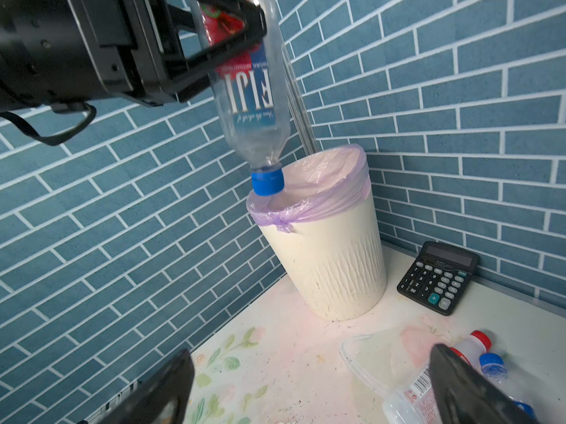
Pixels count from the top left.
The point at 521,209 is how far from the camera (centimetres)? The estimated depth of the point at 521,209 from the camera is 35.7 centimetres.
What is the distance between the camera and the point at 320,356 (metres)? In camera coordinates, the point at 320,356 has a depth of 0.489 metres.
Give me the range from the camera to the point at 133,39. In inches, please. The depth of the point at 133,39 is 5.7 inches.
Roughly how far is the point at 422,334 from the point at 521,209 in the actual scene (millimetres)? Going straight from the point at 422,334 to the point at 521,209 covers 270 millimetres.
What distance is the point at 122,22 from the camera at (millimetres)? The point at 122,22 appears at a camera distance of 141 millimetres.
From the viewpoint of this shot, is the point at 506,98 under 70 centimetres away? Yes.
